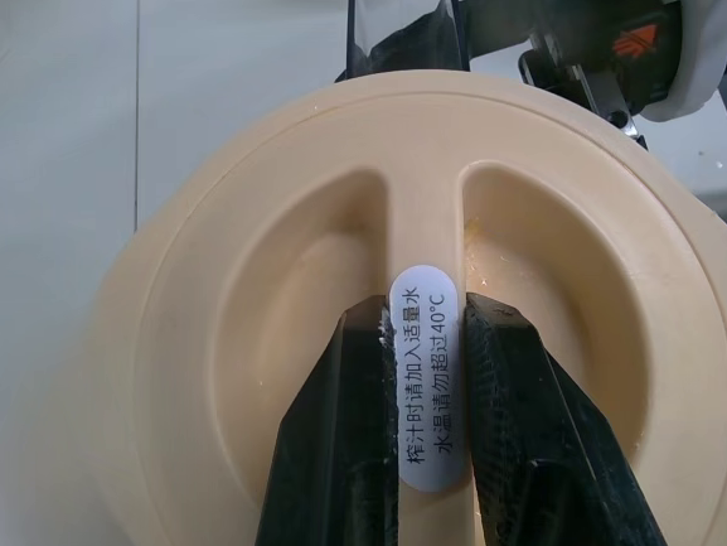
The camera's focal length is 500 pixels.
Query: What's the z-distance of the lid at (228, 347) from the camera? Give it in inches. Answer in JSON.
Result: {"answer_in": 3.9}
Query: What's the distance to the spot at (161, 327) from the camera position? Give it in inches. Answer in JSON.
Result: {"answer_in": 3.8}
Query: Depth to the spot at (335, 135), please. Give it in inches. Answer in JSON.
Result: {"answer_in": 4.2}
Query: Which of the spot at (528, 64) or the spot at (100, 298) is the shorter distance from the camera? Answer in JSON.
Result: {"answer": "spot at (100, 298)"}
